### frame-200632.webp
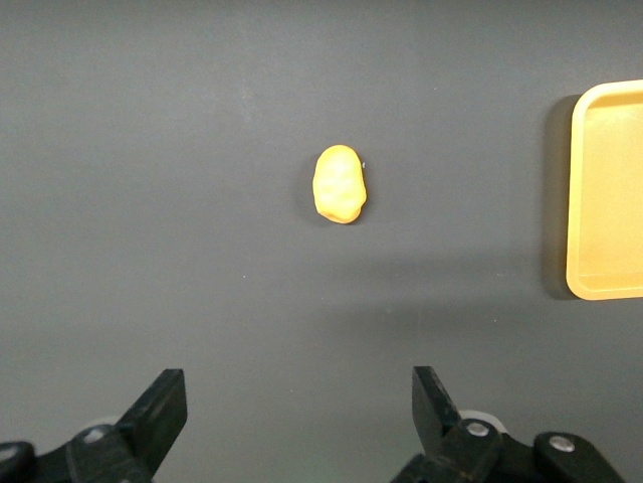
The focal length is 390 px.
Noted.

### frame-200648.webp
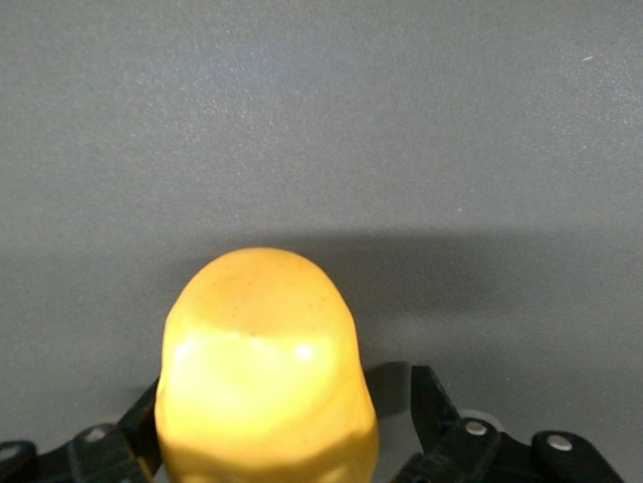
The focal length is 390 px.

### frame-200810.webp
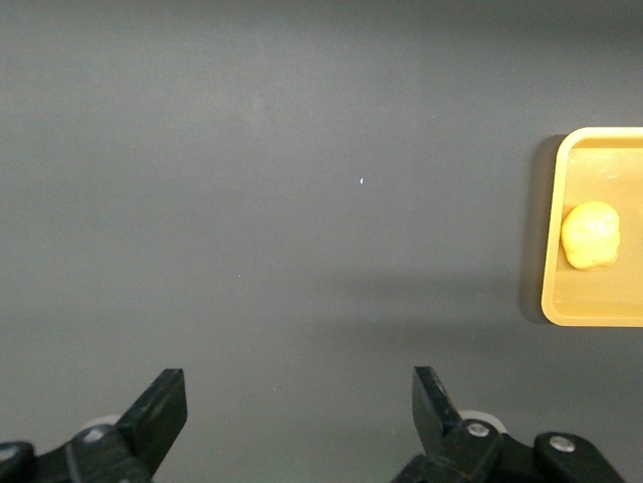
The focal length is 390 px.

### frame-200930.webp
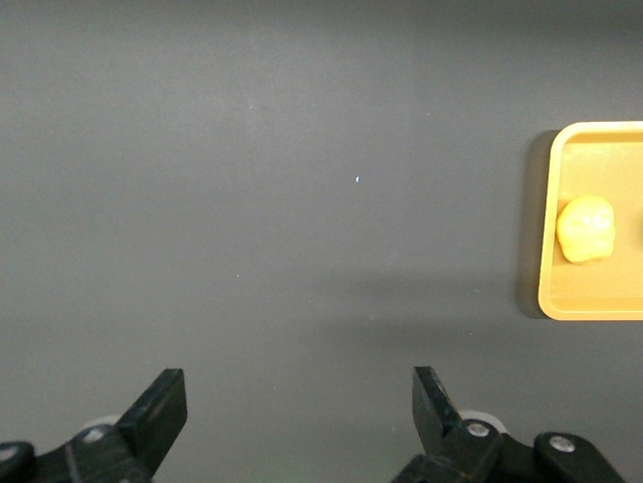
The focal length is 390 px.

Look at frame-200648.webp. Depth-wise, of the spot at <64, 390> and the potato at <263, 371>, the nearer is the potato at <263, 371>.
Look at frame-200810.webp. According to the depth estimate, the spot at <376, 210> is 539 mm from the camera.
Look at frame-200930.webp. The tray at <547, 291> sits 530 mm from the camera.
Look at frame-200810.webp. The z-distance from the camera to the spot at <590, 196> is 525 mm.
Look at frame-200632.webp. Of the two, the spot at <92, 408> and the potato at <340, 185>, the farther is the spot at <92, 408>.
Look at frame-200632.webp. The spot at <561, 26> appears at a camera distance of 460 mm.
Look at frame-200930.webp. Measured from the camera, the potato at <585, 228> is 487 mm away.
